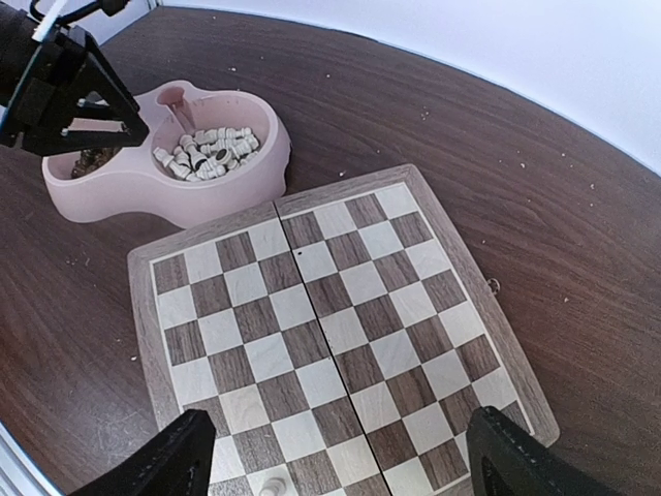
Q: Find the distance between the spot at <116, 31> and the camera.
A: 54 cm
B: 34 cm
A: A: 54 cm
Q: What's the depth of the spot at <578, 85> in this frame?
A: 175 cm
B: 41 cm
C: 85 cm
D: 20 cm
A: B: 41 cm
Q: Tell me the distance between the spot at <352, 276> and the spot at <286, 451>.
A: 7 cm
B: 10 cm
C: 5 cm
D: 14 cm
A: D: 14 cm
